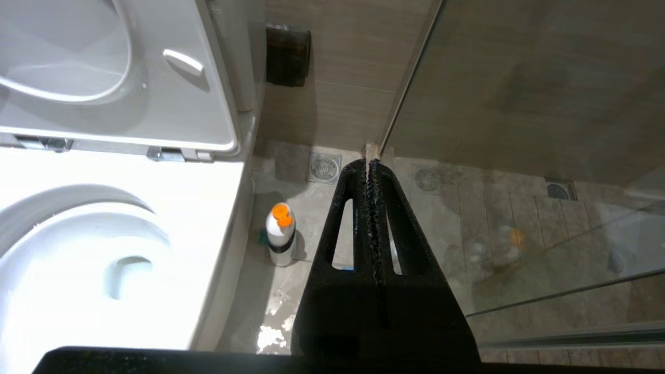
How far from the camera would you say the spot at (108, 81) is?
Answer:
41.7 cm
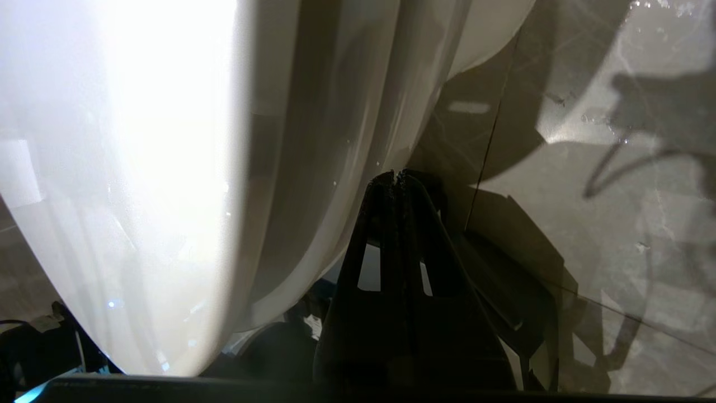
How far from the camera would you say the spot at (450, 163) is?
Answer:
60.8 cm
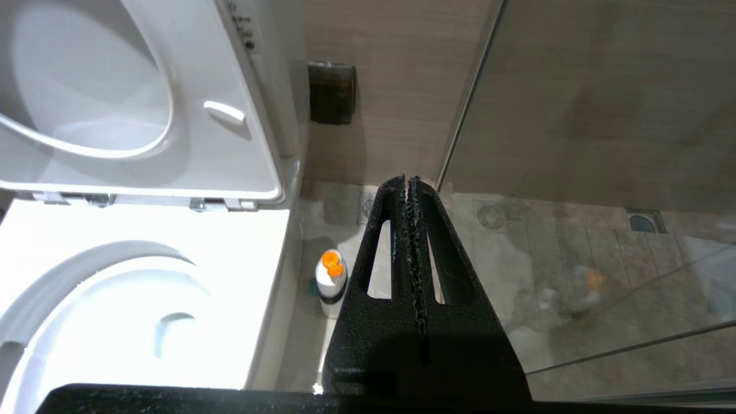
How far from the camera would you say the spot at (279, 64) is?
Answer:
42.5 cm
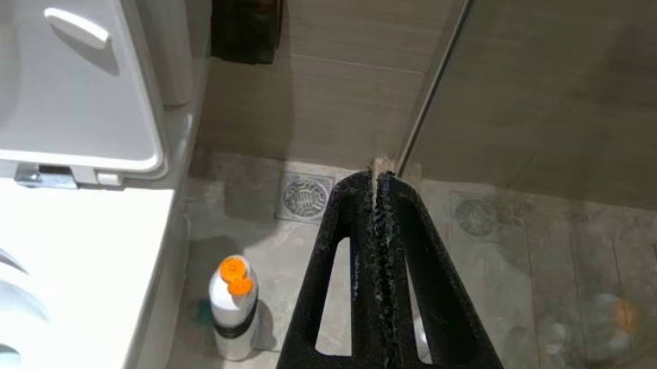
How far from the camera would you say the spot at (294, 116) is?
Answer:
95.2 cm
